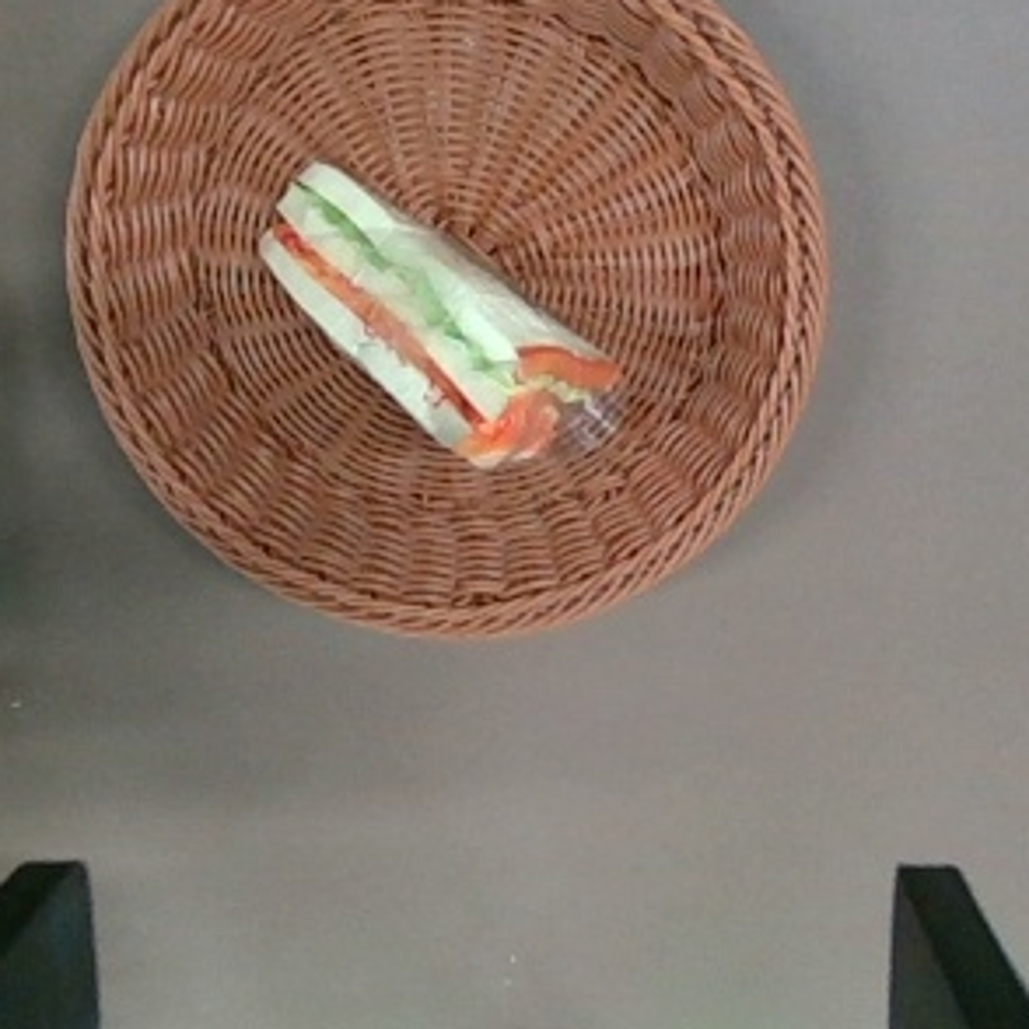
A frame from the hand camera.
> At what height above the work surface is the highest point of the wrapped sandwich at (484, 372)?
5.1 inches.
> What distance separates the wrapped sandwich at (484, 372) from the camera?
18.3 inches.
